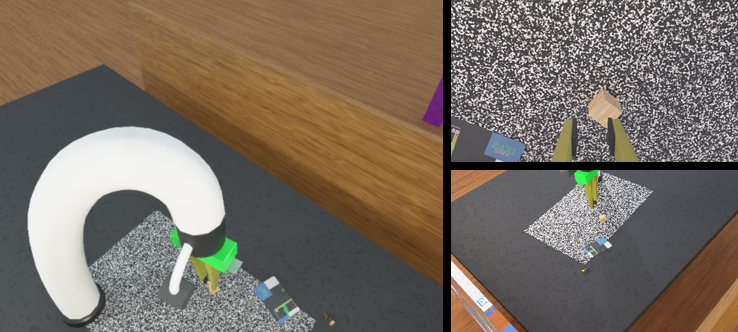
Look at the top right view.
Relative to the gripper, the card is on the left.
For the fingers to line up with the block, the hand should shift eleven millimetres to the right.
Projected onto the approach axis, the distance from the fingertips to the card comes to seventy millimetres.
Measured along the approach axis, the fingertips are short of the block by fifty-one millimetres.
